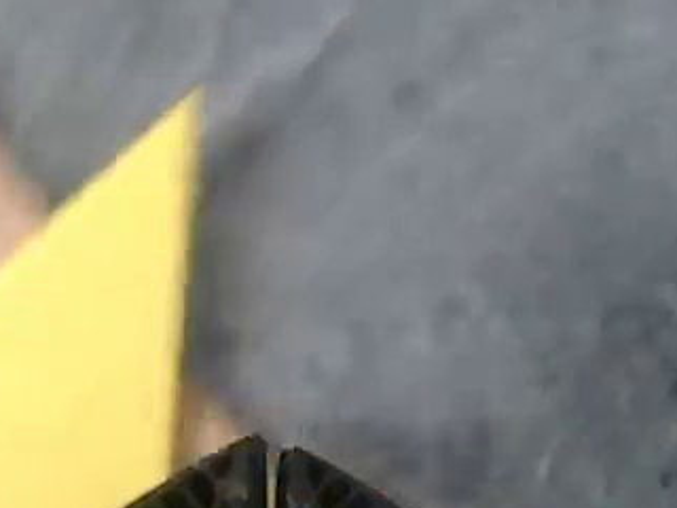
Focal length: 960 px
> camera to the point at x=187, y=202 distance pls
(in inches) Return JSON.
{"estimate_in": 5.8}
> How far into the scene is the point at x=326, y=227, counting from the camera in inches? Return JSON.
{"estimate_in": 6.2}
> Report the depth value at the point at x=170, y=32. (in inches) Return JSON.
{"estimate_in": 6.0}
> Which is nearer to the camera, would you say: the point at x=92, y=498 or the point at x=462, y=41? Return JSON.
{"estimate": "point at x=92, y=498"}
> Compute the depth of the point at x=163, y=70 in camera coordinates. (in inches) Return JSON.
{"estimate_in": 5.9}
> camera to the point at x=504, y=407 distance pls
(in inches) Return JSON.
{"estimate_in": 6.5}
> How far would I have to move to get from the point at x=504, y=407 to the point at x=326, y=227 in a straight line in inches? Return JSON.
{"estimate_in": 1.7}
